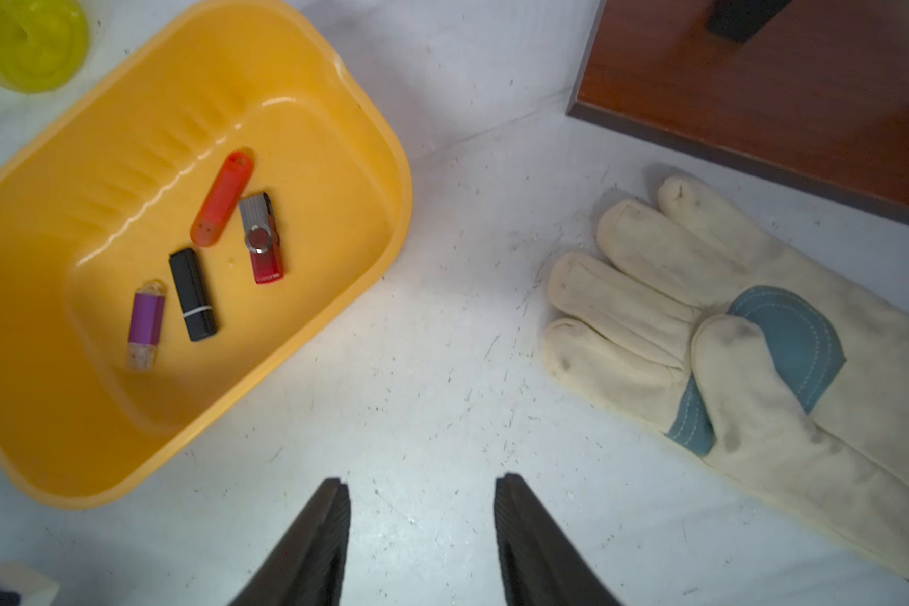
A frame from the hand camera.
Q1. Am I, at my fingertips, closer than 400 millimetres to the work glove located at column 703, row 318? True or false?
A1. true

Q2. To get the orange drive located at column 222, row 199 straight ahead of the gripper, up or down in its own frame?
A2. up

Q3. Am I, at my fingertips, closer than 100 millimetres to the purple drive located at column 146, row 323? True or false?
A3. false

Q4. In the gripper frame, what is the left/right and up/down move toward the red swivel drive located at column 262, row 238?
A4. 102 millimetres left and 23 millimetres up

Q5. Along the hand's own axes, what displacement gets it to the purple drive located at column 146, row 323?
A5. 180 millimetres left, 25 millimetres down and 130 millimetres forward

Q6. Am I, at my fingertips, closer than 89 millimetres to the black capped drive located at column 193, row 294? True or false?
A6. false

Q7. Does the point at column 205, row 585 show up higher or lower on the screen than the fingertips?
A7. lower

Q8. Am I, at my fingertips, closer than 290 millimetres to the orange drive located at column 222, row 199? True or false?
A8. true

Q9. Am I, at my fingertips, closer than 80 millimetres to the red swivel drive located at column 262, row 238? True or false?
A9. false

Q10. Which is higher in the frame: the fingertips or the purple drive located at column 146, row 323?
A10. the purple drive located at column 146, row 323

